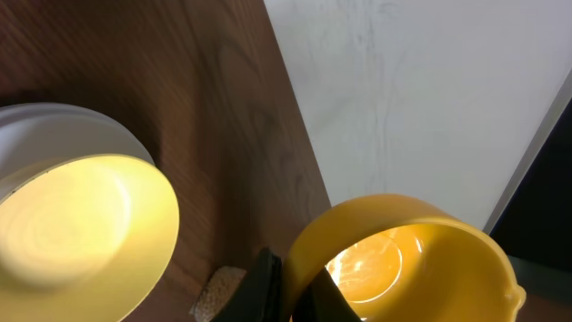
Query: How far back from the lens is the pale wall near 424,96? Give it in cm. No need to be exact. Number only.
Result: 40
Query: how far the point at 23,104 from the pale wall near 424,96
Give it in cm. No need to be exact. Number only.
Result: 42
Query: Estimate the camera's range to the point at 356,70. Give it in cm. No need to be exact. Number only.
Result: 42
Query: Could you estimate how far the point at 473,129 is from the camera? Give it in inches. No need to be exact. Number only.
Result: 16
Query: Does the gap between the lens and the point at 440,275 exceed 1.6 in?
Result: Yep
